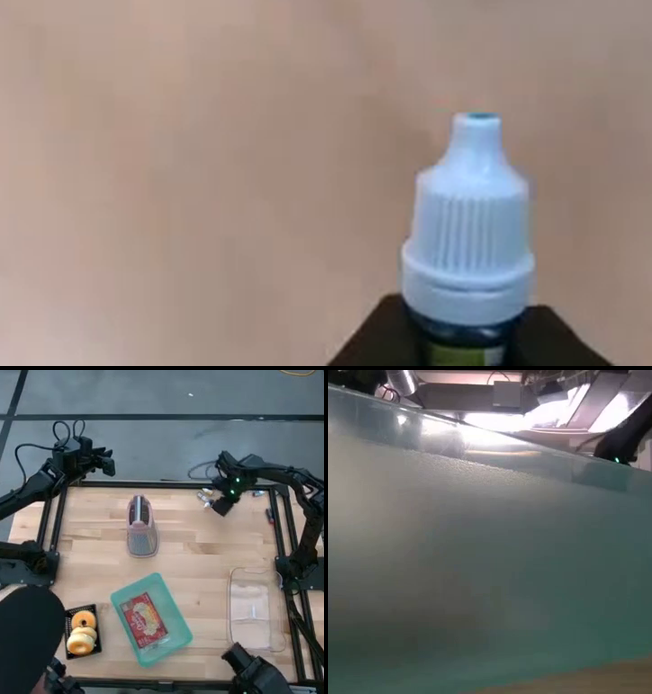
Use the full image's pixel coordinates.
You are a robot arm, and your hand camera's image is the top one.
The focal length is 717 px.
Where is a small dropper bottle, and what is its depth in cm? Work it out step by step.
Pixel: (463, 285)
Endpoints: (404, 294), (527, 294)
Apparent size = 527 - 404 = 123 px
Real size ≈ 1.6 cm
Depth = focal length * real size / apparent size = 717 * 1.6 / 123 = 9.3 cm
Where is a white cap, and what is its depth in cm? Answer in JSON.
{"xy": [467, 221], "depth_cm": 9.0}
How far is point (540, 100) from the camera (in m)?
0.13
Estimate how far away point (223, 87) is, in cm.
13.6
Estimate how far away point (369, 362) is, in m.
0.08
